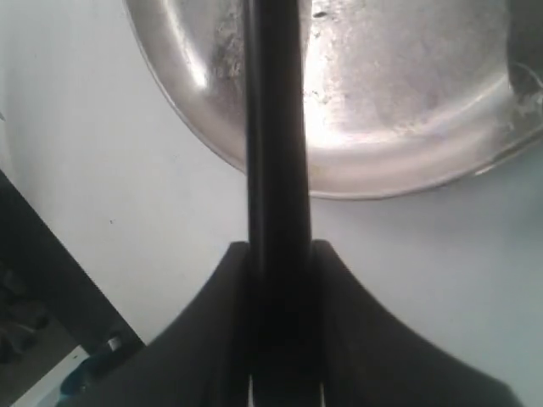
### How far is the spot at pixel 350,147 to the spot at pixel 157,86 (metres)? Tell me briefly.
Straight line: 0.14 meters.

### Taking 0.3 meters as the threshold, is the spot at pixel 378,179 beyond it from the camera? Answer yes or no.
No

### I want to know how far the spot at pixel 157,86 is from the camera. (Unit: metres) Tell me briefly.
Somewhere near 0.27 meters.

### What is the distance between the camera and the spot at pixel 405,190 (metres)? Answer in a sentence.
The camera is 0.16 meters from the spot at pixel 405,190.

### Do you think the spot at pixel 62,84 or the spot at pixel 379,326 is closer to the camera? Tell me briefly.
Closer: the spot at pixel 379,326

